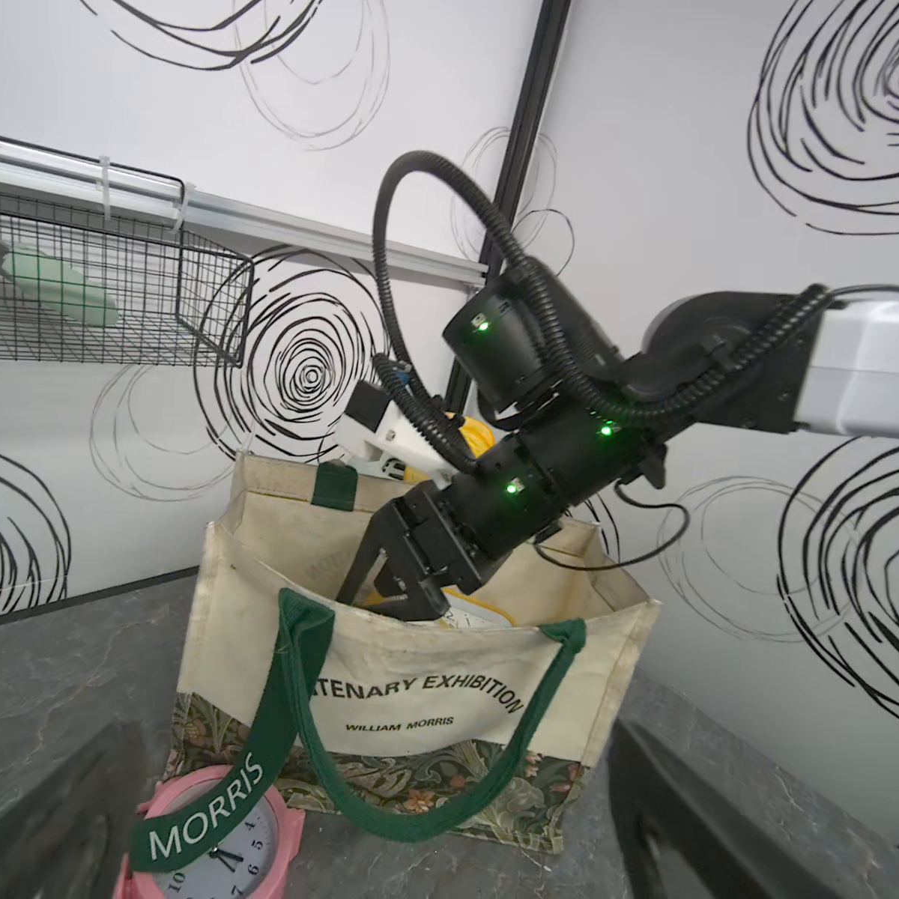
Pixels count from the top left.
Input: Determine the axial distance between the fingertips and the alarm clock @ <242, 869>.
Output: 125 millimeters forward.
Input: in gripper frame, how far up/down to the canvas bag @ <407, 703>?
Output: Move the gripper 208 millimeters down.
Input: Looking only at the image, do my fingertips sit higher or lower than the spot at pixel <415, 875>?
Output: The fingertips are higher in the image.
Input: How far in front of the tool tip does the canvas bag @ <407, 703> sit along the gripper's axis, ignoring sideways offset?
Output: The canvas bag @ <407, 703> is 172 millimeters ahead.
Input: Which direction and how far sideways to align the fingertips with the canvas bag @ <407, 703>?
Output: Roughly 22 millimeters right.
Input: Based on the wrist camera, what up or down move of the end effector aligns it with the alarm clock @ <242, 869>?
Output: Target offset 305 millimeters down.
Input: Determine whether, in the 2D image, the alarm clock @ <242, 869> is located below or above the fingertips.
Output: The alarm clock @ <242, 869> appears below the fingertips in the 2D image.
